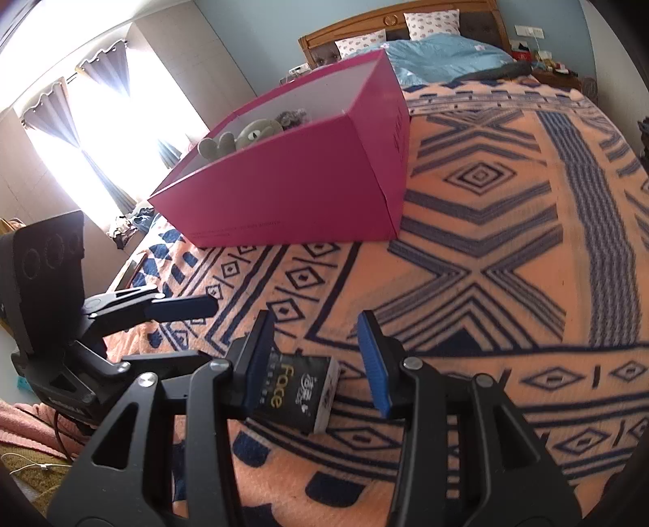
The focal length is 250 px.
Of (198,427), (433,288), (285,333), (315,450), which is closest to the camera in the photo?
(198,427)

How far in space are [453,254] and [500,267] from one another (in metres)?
0.04

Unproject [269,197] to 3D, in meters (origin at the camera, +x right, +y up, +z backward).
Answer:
(-0.036, 0.045, -0.193)

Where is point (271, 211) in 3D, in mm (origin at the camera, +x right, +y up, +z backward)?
(-37, 36, -208)

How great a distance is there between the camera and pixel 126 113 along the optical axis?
1652mm

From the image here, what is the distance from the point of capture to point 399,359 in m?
0.08

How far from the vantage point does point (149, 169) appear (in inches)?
80.53

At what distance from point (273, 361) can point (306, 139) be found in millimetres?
139

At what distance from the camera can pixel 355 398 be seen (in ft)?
0.42

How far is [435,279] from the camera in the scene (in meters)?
0.15

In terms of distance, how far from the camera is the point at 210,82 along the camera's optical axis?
2.05 meters

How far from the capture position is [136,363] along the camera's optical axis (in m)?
0.10

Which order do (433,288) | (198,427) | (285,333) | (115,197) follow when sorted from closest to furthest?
(198,427) → (433,288) → (285,333) → (115,197)

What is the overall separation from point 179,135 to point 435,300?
9.462ft

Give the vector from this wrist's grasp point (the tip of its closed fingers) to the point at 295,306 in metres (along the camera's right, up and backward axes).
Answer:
(-0.016, -0.005, -0.066)

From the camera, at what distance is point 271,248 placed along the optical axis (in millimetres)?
255

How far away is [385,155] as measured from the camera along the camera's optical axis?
16.3 cm

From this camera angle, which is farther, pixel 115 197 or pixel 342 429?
pixel 115 197

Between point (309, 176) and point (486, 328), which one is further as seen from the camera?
point (309, 176)

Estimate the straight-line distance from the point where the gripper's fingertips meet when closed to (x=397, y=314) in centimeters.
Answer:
5.7

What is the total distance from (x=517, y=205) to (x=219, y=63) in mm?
3093

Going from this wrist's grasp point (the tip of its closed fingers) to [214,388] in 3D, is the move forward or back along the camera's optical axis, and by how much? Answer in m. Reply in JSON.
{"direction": "back", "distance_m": 0.064}

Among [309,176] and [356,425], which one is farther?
[309,176]

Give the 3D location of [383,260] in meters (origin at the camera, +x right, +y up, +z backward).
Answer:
(0.051, -0.005, -0.182)

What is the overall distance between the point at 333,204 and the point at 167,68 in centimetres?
274.2

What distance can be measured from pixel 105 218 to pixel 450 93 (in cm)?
262.6

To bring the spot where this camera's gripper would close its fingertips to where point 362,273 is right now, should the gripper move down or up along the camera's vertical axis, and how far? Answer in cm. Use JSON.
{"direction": "up", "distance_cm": 2.2}
